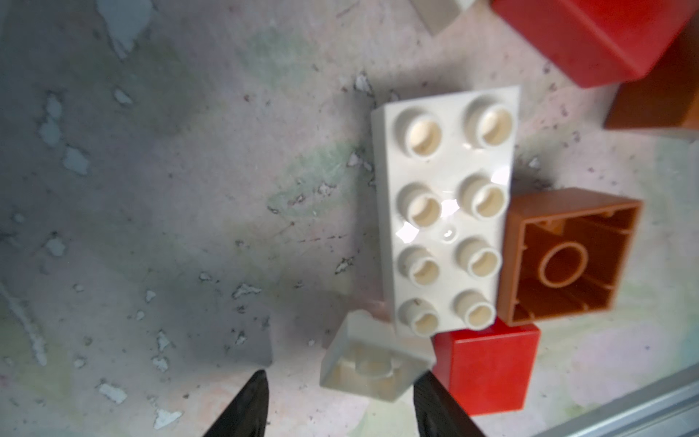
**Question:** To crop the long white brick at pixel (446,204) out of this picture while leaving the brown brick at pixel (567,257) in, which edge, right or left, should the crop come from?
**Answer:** left

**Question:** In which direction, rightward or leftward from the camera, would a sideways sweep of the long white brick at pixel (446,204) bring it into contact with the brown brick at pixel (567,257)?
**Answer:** rightward

